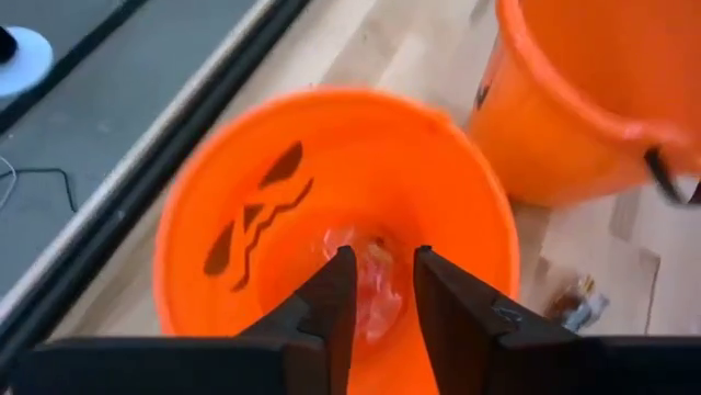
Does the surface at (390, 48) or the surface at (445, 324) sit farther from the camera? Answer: The surface at (390, 48).
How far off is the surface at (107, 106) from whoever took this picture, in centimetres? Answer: 127.5cm.
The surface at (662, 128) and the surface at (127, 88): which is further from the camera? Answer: The surface at (127, 88).
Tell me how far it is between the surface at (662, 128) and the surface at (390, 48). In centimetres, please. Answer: 23.4cm.
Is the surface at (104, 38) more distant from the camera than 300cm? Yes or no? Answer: No.
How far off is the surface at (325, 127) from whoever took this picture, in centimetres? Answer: 18.6cm.
